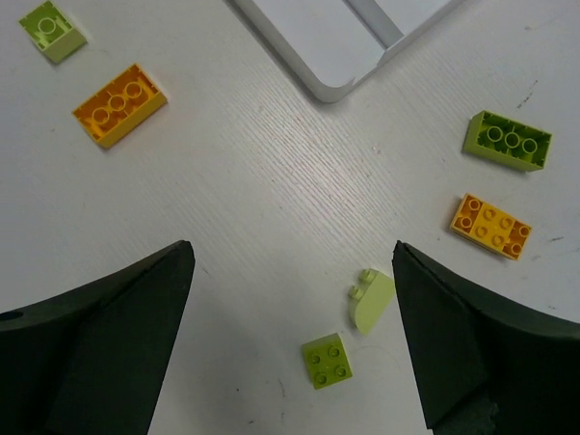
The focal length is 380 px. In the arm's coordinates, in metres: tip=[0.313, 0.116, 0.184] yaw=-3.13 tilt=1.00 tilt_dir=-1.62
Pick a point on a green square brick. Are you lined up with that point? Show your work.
Green square brick: at (324, 353)
Going straight down, the gripper lands at: (283, 250)
Offset right in the picture ≈ 0.033 m
Offset up in the picture ≈ -0.079 m
Picture right, in the arm's axes = (cos(yaw), sin(yaw)) = (cos(-3.13), sin(-3.13)) = (-1.000, -0.012)
Picture up, in the arm's axes = (-sin(yaw), cos(yaw)) = (0.012, -1.000)
Move = offset right * picture right + offset up * picture up = 0.033 * (-1.000, -0.012) + (-0.079) * (0.012, -1.000) = (-0.034, 0.079) m
Target = tip + move = (0.313, 0.116) + (-0.034, 0.079) = (0.279, 0.195) m
Distance to move = sqrt((-0.034)^2 + 0.079^2) = 0.086 m
Lined up (within 0.02 m)? 0.086 >= 0.02, so no
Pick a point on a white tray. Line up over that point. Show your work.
White tray: at (334, 24)
Going straight down, the gripper lands at: (283, 250)
Offset right in the picture ≈ 0.042 m
Offset up in the picture ≈ 0.198 m
Picture right, in the arm's axes = (cos(yaw), sin(yaw)) = (cos(-3.13), sin(-3.13)) = (-1.000, -0.012)
Picture up, in the arm's axes = (-sin(yaw), cos(yaw)) = (0.012, -1.000)
Move = offset right * picture right + offset up * picture up = 0.042 * (-1.000, -0.012) + 0.198 * (0.012, -1.000) = (-0.040, -0.199) m
Target = tip + move = (0.313, 0.116) + (-0.040, -0.199) = (0.273, -0.083) m
Distance to move = sqrt((-0.040)^2 + (-0.199)^2) = 0.203 m
Lined up to begin with (within 0.02 m)? 0.203 >= 0.02, so no
